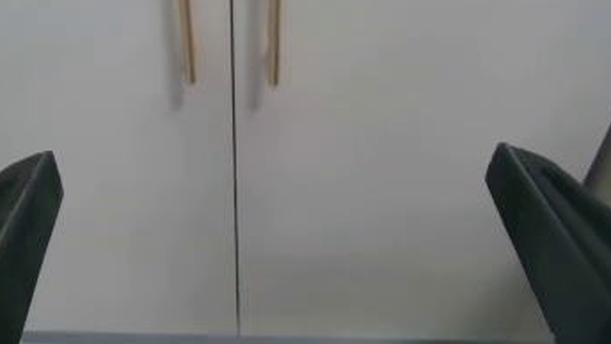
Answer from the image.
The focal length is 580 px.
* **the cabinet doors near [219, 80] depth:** 602 mm
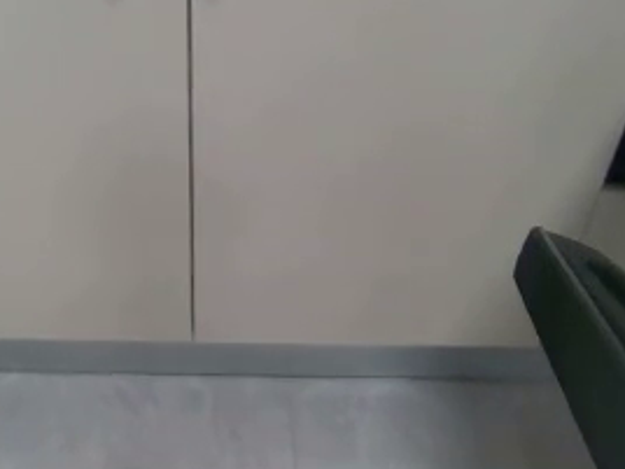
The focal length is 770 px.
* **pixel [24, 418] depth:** 931 mm
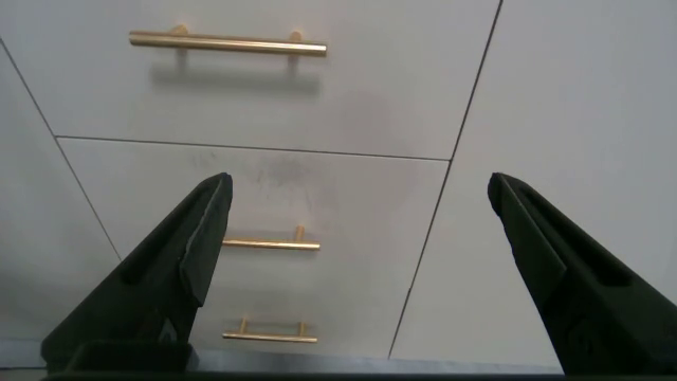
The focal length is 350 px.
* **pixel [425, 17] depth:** 266 mm
